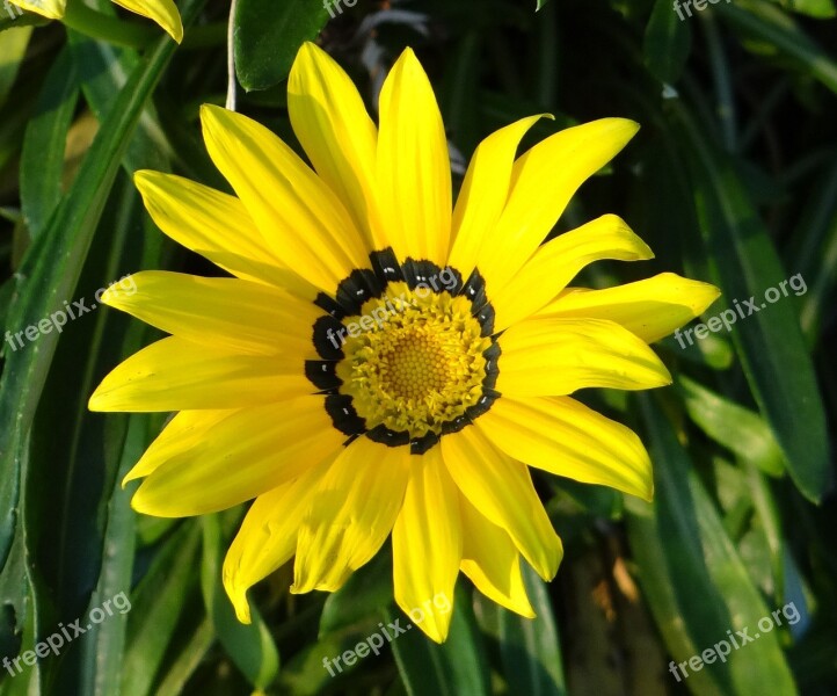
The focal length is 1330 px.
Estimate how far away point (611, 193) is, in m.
0.23
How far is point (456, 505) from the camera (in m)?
0.17
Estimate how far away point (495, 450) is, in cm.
16.7
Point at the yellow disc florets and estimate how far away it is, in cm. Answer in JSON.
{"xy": [413, 360], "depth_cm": 18.7}
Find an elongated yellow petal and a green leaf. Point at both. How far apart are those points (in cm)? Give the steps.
Elongated yellow petal: at (196, 378), depth ≈ 15.8 cm
Green leaf: at (768, 324), depth ≈ 19.5 cm
Offset in the image plane ≈ 7.8 cm
Depth offset = 19.5 - 15.8 = 3.7 cm
Straight-line distance = √(offset in the image plane² + depth offset²) = √(7.8² + 3.7²) = 8.6 cm
